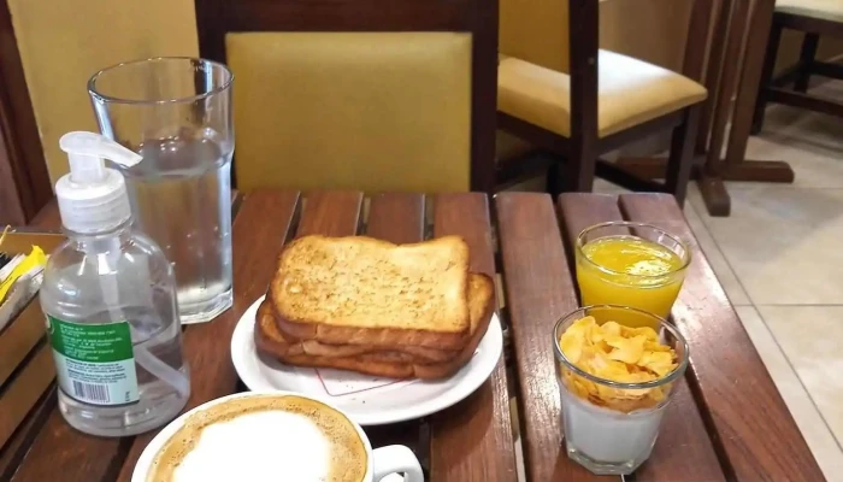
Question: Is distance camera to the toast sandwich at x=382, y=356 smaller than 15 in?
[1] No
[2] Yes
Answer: 1

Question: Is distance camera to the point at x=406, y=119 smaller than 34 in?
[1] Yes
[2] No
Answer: 2

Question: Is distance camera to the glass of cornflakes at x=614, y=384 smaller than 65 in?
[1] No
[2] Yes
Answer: 2

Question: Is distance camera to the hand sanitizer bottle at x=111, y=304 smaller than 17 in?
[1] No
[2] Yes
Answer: 1

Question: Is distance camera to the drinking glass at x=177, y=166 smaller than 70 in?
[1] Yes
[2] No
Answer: 1

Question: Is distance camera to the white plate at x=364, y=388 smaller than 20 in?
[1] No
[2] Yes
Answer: 1

